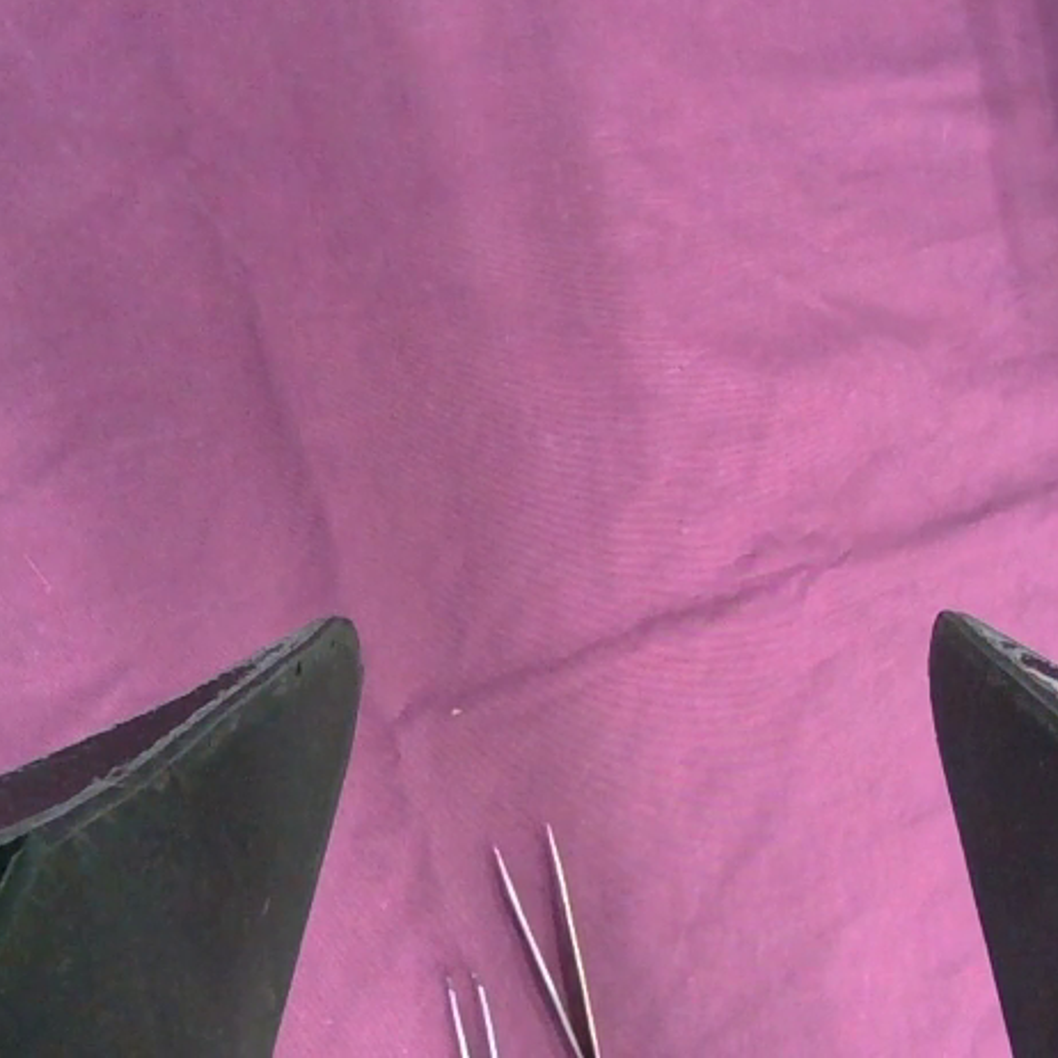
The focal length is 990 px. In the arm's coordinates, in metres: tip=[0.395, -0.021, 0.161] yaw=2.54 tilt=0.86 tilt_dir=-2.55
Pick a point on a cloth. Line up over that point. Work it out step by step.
Cloth: at (518, 308)
Going straight down, the gripper lands at: (442, 528)
Error right in the picture ≈ 0.023 m
Error up in the picture ≈ 0.063 m
Picture right, in the arm's axes = (cos(yaw), sin(yaw)) = (cos(2.54), sin(2.54)) = (-0.824, 0.566)
Picture up, in the arm's axes = (-sin(yaw), cos(yaw)) = (-0.566, -0.824)
Move = error right * picture right + error up * picture up = 0.023 * (-0.824, 0.566) + 0.063 * (-0.566, -0.824) = (-0.055, -0.039) m
New position = tip + move = (0.395, -0.021) + (-0.055, -0.039) = (0.340, -0.060) m
Distance to move = sqrt((-0.055)^2 + (-0.039)^2) = 0.067 m
Already lined up (within 0.02 m)? 0.067 >= 0.02, so no
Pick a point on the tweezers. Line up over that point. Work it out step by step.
Tweezers: at (566, 995)
Going straight down, the gripper lands at: (442, 528)
Error right in the picture ≈ 0.037 m
Error up in the picture ≈ -0.156 m
Picture right, in the arm's axes = (cos(yaw), sin(yaw)) = (cos(2.54), sin(2.54)) = (-0.824, 0.566)
Picture up, in the arm's axes = (-sin(yaw), cos(yaw)) = (-0.566, -0.824)
Move = error right * picture right + error up * picture up = 0.037 * (-0.824, 0.566) + (-0.156) * (-0.566, -0.824) = (0.058, 0.149) m
New position = tip + move = (0.395, -0.021) + (0.058, 0.149) = (0.453, 0.128) m
Distance to move = sqrt(0.058^2 + 0.149^2) = 0.160 m
Already lined up (within 0.02 m)? 0.160 >= 0.02, so no
